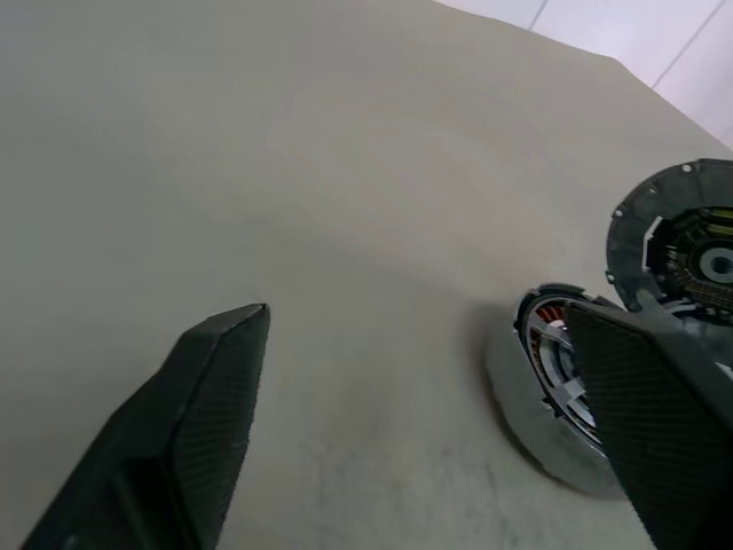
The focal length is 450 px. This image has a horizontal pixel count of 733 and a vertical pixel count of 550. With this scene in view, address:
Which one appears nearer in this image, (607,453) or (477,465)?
(607,453)

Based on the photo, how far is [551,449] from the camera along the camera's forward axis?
18.1 cm

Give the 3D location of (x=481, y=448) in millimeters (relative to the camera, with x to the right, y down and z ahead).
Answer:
(47, 74, 196)

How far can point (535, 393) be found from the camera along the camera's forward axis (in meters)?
0.181

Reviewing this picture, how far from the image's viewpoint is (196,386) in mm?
65

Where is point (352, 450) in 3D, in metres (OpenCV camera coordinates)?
(-0.008, 0.068, 0.176)

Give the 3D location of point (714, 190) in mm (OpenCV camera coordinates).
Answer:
(138, -36, 183)

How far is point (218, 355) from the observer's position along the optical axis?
73 mm

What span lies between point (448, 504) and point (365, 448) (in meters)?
0.038

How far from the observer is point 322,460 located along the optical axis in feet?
0.555

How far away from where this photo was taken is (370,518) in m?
0.161

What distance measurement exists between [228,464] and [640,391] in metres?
0.070

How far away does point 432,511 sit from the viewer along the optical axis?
0.171 meters

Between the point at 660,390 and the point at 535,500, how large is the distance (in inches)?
5.61

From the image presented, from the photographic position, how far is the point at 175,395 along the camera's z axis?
63 mm

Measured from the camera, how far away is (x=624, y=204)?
0.206 m

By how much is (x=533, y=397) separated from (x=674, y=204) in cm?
10.3

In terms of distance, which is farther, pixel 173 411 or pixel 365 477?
pixel 365 477

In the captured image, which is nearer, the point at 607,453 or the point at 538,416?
the point at 607,453

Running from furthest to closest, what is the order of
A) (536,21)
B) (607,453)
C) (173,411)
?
(536,21) → (607,453) → (173,411)

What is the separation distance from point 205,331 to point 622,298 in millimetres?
205

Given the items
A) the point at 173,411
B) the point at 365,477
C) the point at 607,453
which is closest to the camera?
the point at 173,411

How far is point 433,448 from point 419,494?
21mm
